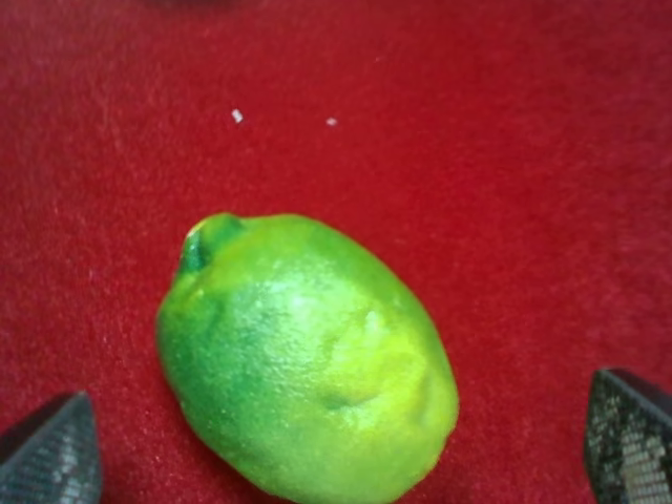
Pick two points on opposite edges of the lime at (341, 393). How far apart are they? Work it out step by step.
True span ≈ 7.7 cm
Endpoints: (181, 257), (431, 470)
Apparent span = √((431 - 181)² + (470 - 257)²) = 328 px
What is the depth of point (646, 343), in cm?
21.5
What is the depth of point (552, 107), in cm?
20.5
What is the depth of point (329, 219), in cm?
19.2
